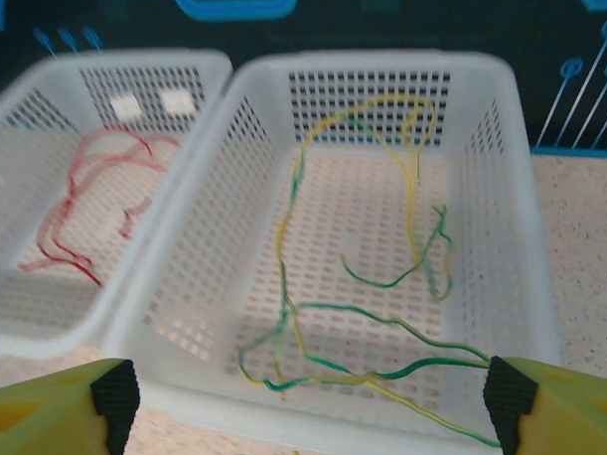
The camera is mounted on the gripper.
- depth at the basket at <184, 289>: 12.2 inches.
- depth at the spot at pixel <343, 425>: 7.7 inches.
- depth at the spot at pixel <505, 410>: 3.3 inches.
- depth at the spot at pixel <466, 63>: 14.3 inches.
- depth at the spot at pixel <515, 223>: 9.8 inches.
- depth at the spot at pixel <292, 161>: 18.0 inches.
